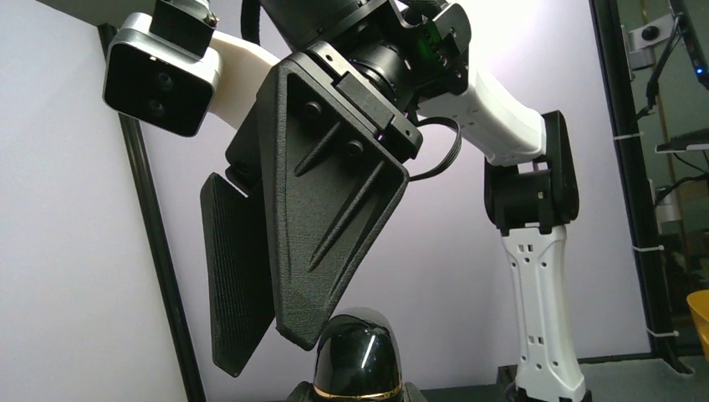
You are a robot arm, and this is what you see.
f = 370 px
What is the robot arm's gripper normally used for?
It is used for grasping and holding objects.

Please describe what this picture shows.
A black and white robot arm with a black gripper and a small camera-like device hangs above a shiny black dome-shaped object, with pale panels behind it.

is the camera less than 0.06 m away from the point @ <359, 352>
True or false?
False

